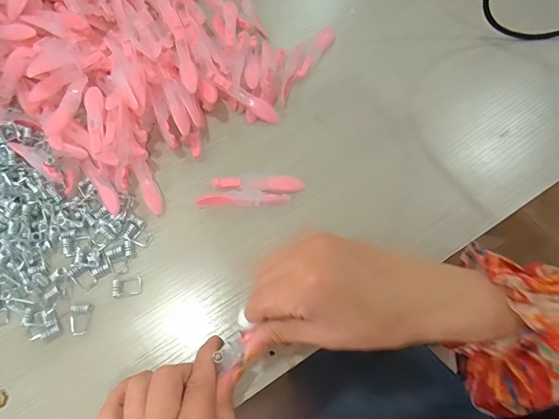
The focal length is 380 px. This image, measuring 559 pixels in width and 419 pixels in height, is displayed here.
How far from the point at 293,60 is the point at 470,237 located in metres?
0.231

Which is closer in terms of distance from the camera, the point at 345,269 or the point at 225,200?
the point at 345,269

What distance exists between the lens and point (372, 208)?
0.338 meters

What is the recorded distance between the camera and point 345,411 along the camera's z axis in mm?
444

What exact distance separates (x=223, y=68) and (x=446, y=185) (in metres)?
0.229

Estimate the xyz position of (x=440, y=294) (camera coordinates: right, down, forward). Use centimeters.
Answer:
(9.6, 5.1, 23.6)

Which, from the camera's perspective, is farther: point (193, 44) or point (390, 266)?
point (193, 44)

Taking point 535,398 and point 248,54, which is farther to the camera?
point 248,54

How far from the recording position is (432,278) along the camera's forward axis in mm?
247

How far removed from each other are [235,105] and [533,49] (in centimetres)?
30.4

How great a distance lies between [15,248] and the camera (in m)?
0.302

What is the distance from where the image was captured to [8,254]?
30.0 centimetres

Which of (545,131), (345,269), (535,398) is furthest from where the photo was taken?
(545,131)

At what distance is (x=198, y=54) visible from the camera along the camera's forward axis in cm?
36.4

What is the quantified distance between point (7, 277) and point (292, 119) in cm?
27.8

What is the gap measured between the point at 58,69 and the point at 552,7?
56.5cm

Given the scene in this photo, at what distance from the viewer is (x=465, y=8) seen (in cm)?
41.5

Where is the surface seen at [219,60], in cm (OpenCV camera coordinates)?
(-5.8, -14.4, 36.9)

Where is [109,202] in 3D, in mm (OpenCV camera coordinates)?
(-142, -6, 311)

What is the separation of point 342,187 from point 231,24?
0.207 m

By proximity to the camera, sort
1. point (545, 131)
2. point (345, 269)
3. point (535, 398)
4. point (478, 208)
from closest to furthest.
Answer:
point (345, 269)
point (535, 398)
point (478, 208)
point (545, 131)

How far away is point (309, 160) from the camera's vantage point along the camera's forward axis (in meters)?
0.353

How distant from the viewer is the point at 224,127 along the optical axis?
1.195ft
